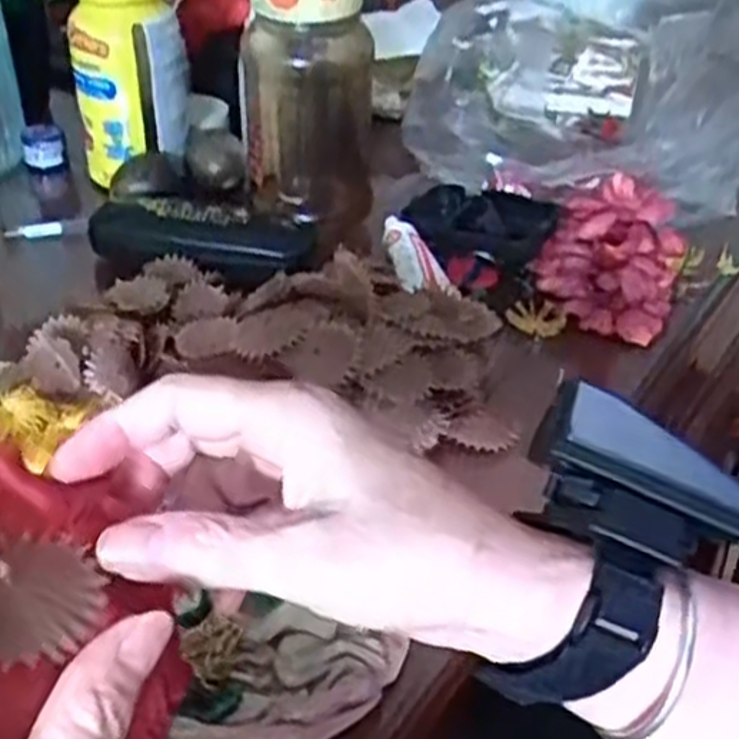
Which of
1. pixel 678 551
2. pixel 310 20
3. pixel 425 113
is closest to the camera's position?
pixel 678 551

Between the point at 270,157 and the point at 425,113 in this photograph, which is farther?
the point at 425,113

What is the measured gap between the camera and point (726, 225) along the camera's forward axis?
30.86 inches

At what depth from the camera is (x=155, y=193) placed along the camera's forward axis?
0.735 meters

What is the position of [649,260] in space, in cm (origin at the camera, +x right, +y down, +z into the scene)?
(18.2, -7.1, 67.0)

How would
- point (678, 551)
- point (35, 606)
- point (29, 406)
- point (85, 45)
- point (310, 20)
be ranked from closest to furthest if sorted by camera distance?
point (35, 606)
point (678, 551)
point (29, 406)
point (310, 20)
point (85, 45)

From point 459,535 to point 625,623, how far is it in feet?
0.193

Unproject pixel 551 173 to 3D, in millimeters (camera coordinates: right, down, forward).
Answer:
(126, -136, 716)

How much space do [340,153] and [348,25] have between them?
0.111m

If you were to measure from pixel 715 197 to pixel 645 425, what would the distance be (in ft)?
1.858

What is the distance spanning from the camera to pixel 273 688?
42.7 centimetres

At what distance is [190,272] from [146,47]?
0.184 metres

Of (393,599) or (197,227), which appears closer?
(393,599)

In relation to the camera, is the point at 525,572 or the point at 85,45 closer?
the point at 525,572

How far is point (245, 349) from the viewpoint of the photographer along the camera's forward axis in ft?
1.879

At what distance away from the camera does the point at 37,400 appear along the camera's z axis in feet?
1.819

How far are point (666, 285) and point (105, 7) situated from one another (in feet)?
1.424

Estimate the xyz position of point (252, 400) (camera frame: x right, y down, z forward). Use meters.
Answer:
(-0.035, 0.009, 0.310)

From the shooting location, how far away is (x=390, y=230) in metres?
0.710

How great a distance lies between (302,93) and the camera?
68.5 cm

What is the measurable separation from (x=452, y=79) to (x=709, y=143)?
0.189 m

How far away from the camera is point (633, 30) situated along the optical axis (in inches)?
31.44

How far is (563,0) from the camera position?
2.646ft
